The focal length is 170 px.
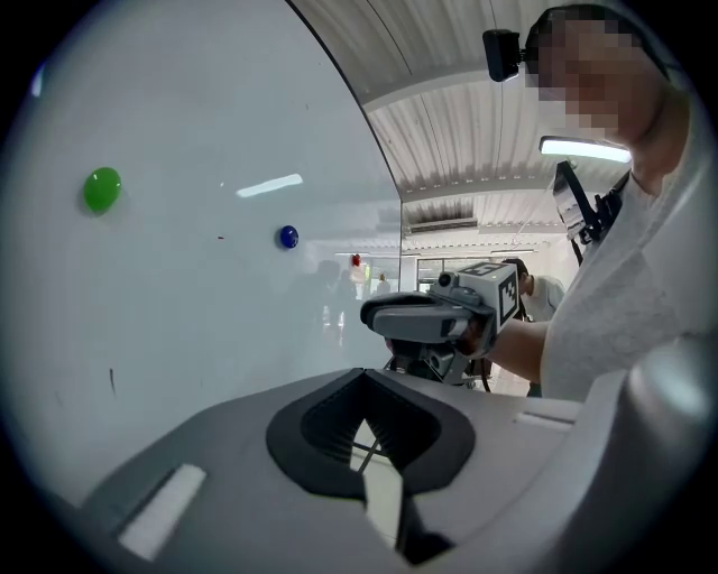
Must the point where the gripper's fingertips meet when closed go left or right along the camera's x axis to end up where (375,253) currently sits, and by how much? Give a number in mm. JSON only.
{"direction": "right", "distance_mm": 39}

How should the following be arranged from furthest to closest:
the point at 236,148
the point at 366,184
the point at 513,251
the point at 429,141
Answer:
1. the point at 513,251
2. the point at 429,141
3. the point at 366,184
4. the point at 236,148

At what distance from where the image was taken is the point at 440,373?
18.7 centimetres

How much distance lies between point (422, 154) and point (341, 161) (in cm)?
231.5

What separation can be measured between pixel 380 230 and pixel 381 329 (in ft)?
1.680

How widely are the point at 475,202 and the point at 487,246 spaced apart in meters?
2.636

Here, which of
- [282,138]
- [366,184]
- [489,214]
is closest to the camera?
[282,138]

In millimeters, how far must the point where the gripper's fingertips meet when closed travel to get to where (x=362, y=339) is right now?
377

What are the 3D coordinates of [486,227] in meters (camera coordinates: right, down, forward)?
(3.223, -1.522, 3.644)

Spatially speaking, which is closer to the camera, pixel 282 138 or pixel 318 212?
pixel 282 138

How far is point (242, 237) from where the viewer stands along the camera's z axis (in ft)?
0.509

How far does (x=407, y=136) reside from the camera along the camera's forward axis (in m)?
1.606

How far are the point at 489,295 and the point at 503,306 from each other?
24 millimetres

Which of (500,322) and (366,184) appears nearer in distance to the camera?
(500,322)

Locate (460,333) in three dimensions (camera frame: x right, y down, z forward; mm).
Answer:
(112, 54, 171)

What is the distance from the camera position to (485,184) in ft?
6.773

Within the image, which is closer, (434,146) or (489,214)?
(434,146)

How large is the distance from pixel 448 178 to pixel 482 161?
2.024 ft

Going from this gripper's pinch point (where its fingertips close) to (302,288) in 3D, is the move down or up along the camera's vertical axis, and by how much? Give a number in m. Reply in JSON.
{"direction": "up", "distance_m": 0.049}

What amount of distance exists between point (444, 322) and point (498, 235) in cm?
527.7

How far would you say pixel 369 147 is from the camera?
18.78 inches

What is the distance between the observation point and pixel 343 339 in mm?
372

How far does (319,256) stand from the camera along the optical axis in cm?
28.3

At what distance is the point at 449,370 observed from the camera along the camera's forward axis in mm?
183

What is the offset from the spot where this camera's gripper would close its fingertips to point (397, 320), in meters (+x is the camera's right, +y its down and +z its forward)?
(0.025, -0.023, 0.039)

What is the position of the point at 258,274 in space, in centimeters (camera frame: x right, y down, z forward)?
(-11.8, -1.4, 17.7)

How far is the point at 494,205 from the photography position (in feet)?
8.960
